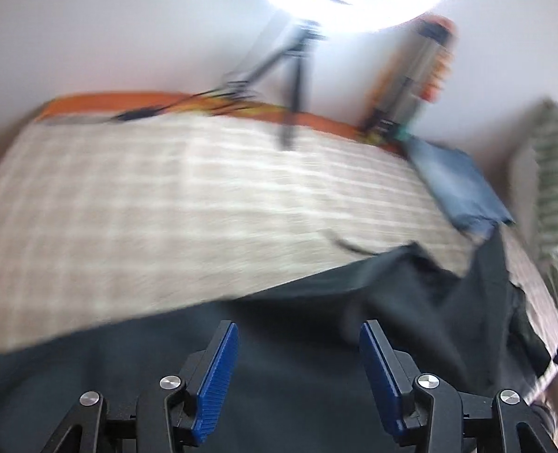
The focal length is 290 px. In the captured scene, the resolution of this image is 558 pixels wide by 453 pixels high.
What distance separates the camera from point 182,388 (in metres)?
0.068

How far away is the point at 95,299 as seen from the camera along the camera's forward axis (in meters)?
0.203

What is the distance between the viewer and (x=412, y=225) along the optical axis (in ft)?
1.348

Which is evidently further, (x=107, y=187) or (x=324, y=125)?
(x=324, y=125)

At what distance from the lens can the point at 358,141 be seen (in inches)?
20.49

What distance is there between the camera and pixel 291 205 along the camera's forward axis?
34.4 centimetres

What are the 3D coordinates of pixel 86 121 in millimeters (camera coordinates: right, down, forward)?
(-280, -158, 330)

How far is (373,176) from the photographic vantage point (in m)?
0.456

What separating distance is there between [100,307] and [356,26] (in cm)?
53.7

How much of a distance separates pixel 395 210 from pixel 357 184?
71mm

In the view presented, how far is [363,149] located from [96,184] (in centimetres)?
43.4

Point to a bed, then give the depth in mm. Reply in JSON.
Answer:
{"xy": [165, 204], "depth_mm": 286}

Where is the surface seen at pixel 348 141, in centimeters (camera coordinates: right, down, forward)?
(12.6, -15.9, 50.6)

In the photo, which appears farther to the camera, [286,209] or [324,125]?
[324,125]

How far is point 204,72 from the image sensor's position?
439mm

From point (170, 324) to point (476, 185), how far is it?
0.661m

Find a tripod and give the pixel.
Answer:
[295, 90]

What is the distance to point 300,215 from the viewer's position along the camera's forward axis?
0.337m

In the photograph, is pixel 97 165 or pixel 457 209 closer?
pixel 97 165
